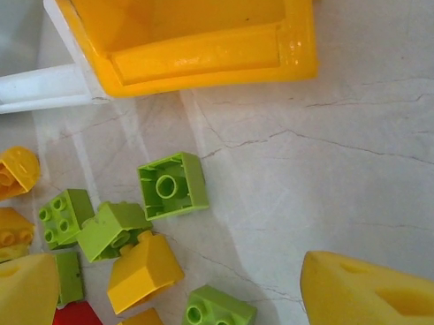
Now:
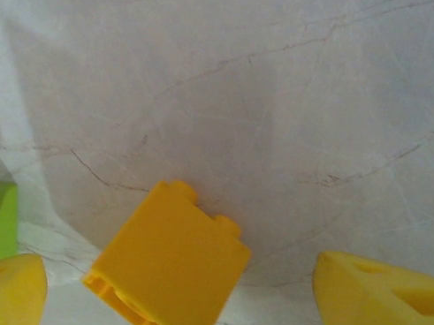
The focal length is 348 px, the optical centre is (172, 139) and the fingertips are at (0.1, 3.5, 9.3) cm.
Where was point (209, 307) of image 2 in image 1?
out of view
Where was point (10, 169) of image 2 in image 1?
[255, 297]
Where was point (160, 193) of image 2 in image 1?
out of view
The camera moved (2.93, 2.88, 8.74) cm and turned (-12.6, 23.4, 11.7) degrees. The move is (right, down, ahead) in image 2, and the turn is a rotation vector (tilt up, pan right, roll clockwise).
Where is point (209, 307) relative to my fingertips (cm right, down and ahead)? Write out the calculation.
In image 1: out of view, so can't triangulate
Estimated depth ≈ 8.8 cm
Right of the camera = (x − centre x) × depth ÷ focal length = (209 − 172) × 8.8 ÷ 348 = 0.9 cm
Down from the camera = (y − centre y) × depth ÷ focal length = (307 − 139) × 8.8 ÷ 348 = 4.2 cm
Offset = (right, down, depth) − fingertips = (0.9, 4.2, 8.8) − (0.1, 3.5, 9.3) = (0.8, 0.7, -0.5) cm
Is that point where the fingertips would close? yes
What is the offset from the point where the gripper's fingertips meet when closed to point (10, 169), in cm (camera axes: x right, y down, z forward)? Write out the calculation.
In image 1: (255, 297)
Lens distortion: small
With the camera's turn undone = (255, 297) rotated by (12.6, -23.4, -11.7) degrees = (131, 205)
Parallax in x = 131 − 10 = 121 px
Pixels from centre = 131 − 172 = -41 px
Depth = (focal length × move right − pixels from centre × move ahead) ÷ parallax = (348 × 2.93 − (-41) × 8.74) ÷ 121 = (1019.64 − (-358.34)) ÷ 121 = 1377.98 ÷ 121 = 11.4 cm
Right of the camera = (x − centre x) × depth ÷ focal length = (10 − 172) × 11.4 ÷ 348 = -5.3 cm
Down from the camera = (y − centre y) × depth ÷ focal length = (169 − 139) × 11.4 ÷ 348 = 1.0 cm
Offset = (right, down, depth) − fingertips = (-5.3, 1.0, 11.4) − (0.1, 3.5, 9.3) = (-5.4, -2.5, 2.1) cm
Is that point where the fingertips would close? no
